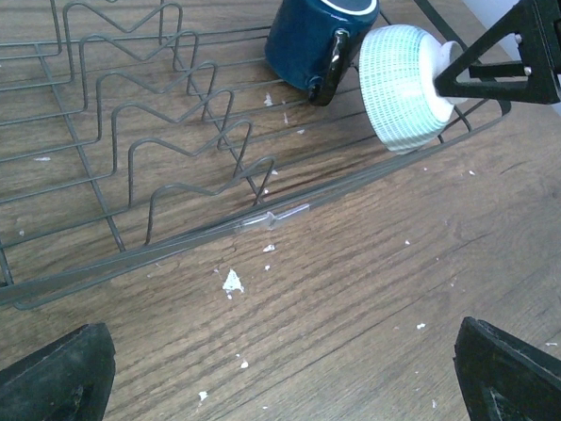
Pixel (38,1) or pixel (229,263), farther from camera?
Pixel (38,1)

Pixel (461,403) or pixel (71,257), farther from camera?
Pixel (461,403)

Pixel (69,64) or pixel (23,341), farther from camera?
Pixel (69,64)

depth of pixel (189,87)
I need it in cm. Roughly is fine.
Approx. 34 centimeters

